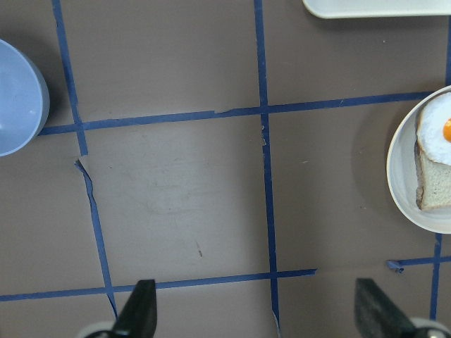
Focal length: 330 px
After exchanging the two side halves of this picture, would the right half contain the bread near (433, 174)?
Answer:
no
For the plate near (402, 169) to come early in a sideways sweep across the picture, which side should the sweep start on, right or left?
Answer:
right
